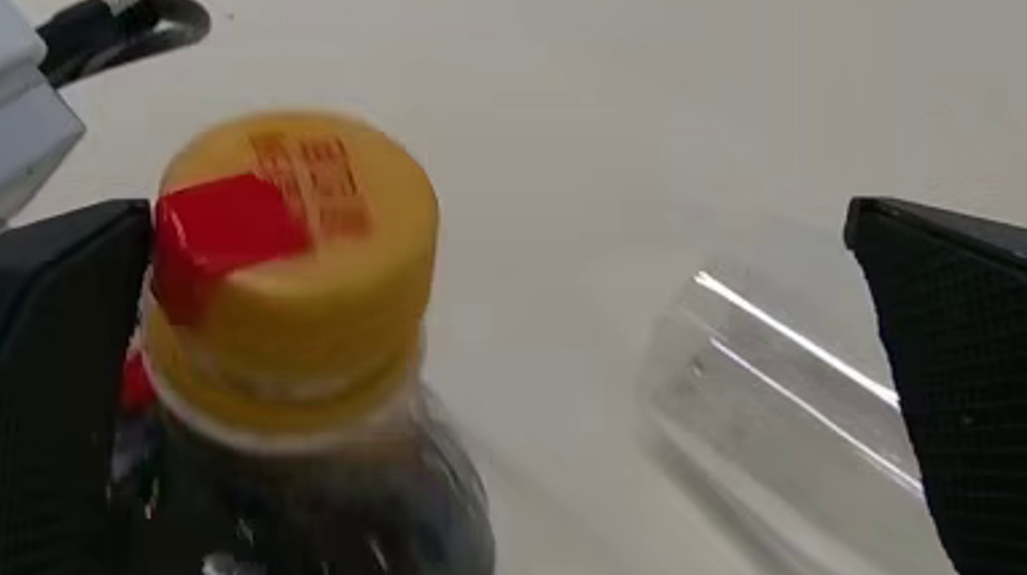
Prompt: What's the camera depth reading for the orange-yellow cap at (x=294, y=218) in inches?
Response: 4 inches.

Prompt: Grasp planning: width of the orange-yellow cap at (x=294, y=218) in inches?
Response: 1 inch.

